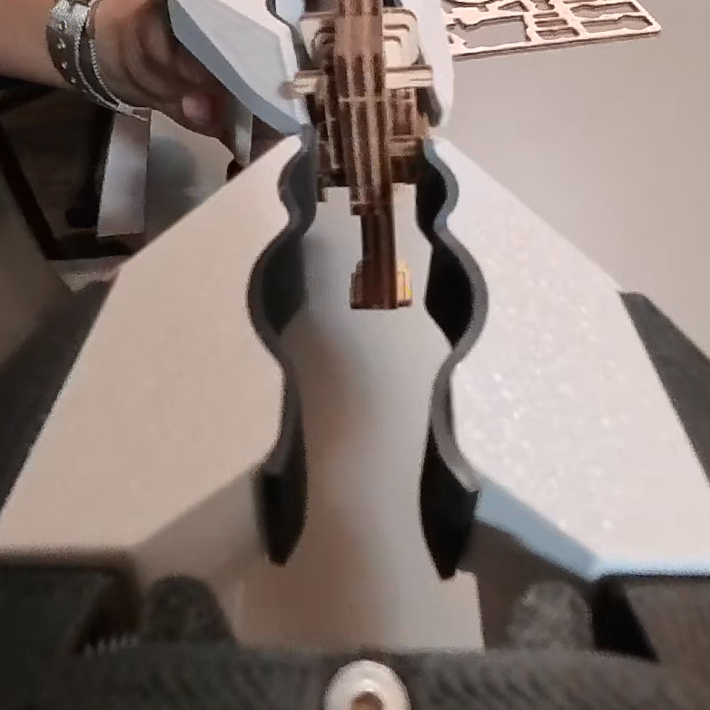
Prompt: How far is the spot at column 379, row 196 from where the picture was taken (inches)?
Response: 5.6 in.

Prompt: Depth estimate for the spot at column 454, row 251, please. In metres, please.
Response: 0.100 m.

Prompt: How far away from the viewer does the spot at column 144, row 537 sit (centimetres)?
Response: 7.0 cm.

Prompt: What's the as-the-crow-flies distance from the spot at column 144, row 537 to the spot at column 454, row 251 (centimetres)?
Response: 5.3 cm.

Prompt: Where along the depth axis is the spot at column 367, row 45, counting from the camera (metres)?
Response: 0.127 m.

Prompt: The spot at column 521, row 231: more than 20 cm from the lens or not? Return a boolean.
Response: False

